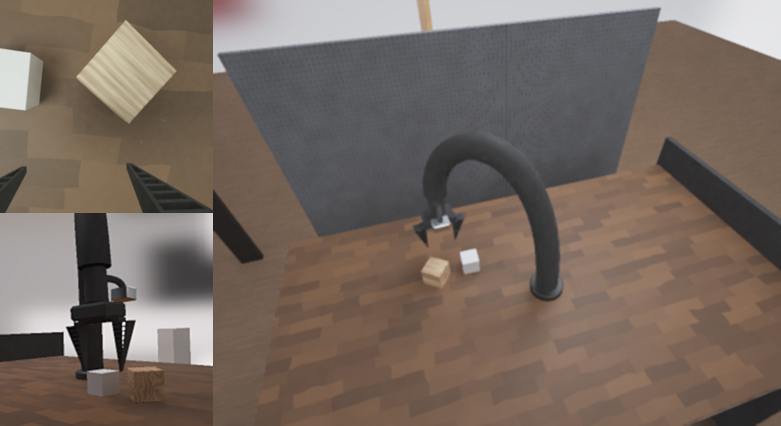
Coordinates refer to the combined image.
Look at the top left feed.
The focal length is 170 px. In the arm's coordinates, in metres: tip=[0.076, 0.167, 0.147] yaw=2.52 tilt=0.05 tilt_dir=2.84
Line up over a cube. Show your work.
Cube: at (3, 78)
Where the gripper would land: (77, 142)
Error right in the picture ≈ -0.054 m
Error up in the picture ≈ 0.070 m
Picture right, in the arm's axes = (cos(yaw), sin(yaw)) = (cos(2.52), sin(2.52)) = (-0.813, 0.582)
Picture up, in the arm's axes = (-sin(yaw), cos(yaw)) = (-0.582, -0.813)
Move = error right × picture right + error up × picture up = -0.054 × (-0.813, 0.582) + 0.070 × (-0.582, -0.813) = (0.003, -0.088) m
Target = tip + move = (0.076, 0.167) + (0.003, -0.088) = (0.079, 0.079) m
Distance to move = √(0.003² + (-0.088)²) = 0.088 m
Lined up before the move (within 0.02 m)? 0.088 ≥ 0.02, so no
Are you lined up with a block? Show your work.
Block: at (126, 73)
Where the gripper would land: (77, 142)
Error right in the picture ≈ 0.040 m
Error up in the picture ≈ 0.070 m
Picture right, in the arm's axes = (cos(yaw), sin(yaw)) = (cos(2.52), sin(2.52)) = (-0.813, 0.582)
Picture up, in the arm's axes = (-sin(yaw), cos(yaw)) = (-0.582, -0.813)
Move = error right × picture right + error up × picture up = 0.040 × (-0.813, 0.582) + 0.070 × (-0.582, -0.813) = (-0.073, -0.034) m
Target = tip + move = (0.076, 0.167) + (-0.073, -0.034) = (0.003, 0.133) m
Distance to move = √((-0.073)² + (-0.034)²) = 0.081 m
Lined up (within 0.02 m)? 0.081 ≥ 0.02, so no
